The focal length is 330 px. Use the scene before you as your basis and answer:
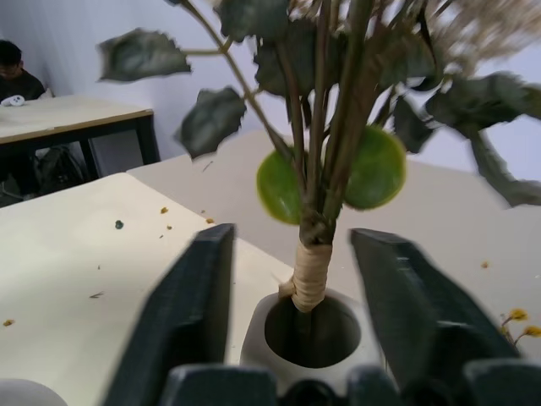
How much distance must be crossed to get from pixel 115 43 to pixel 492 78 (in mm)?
131

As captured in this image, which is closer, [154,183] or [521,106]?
[521,106]

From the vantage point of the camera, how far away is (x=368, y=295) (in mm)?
103

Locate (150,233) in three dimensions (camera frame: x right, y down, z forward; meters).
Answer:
(-0.164, 0.043, 0.468)

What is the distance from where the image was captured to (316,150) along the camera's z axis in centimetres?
10.3

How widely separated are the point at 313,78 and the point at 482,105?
0.204 ft

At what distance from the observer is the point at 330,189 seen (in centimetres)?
10.9

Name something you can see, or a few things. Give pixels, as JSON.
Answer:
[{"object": "person", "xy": [17, 72]}]

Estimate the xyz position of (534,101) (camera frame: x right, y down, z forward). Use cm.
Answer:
(8.8, -3.4, 10.8)

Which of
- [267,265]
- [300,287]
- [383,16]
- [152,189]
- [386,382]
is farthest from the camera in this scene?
[152,189]

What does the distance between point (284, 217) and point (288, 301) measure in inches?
1.68

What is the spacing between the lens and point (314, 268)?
119mm

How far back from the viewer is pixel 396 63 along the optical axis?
0.322 feet

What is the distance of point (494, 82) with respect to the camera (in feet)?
0.357

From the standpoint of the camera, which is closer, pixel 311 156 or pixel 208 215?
pixel 311 156

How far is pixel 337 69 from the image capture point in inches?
3.83

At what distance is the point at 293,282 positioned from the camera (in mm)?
132

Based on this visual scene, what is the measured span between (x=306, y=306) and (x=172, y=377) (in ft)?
0.267
